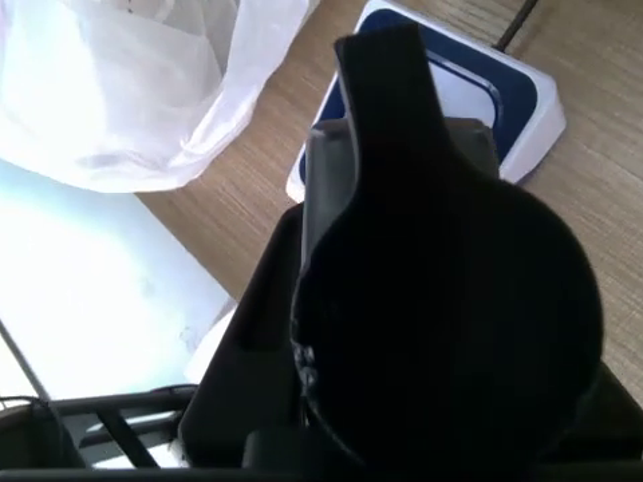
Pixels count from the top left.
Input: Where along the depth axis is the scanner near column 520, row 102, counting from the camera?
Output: about 6.4 inches
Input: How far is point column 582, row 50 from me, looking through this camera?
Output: about 8.1 inches
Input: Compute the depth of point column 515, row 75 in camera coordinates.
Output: about 6.4 inches
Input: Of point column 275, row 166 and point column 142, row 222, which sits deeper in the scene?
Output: point column 142, row 222
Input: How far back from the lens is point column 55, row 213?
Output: about 62.1 inches
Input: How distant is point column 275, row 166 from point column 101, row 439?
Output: about 14.4 inches
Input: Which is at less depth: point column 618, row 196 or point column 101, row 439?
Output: point column 618, row 196
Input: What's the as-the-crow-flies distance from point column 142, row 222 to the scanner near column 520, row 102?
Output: about 53.8 inches
